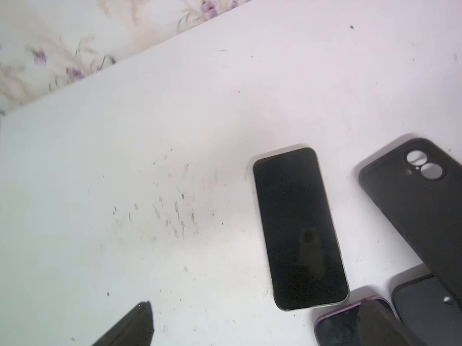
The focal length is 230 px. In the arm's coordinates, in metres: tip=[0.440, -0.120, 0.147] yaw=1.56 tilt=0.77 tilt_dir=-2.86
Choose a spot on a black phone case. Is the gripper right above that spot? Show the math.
Black phone case: at (455, 231)
Spot straight below the gripper: (292, 278)
Gap right in the picture ~ 0.143 m
Gap up in the picture ~ 0.039 m
Picture right, in the arm's axes = (cos(yaw), sin(yaw)) = (cos(1.56), sin(1.56)) = (0.011, 1.000)
Picture up, in the arm's axes = (-sin(yaw), cos(yaw)) = (-1.000, 0.011)
Move = gap right * picture right + gap up * picture up = 0.143 * (0.011, 1.000) + 0.039 * (-1.000, 0.011) = (-0.037, 0.143) m
Goal = tip + move = (0.440, -0.120) + (-0.037, 0.143) = (0.403, 0.023) m
Distance to move = sqrt((-0.037)**2 + 0.143**2) = 0.148 m
Lined up (within 0.02 m)? 0.148 >= 0.02, so no
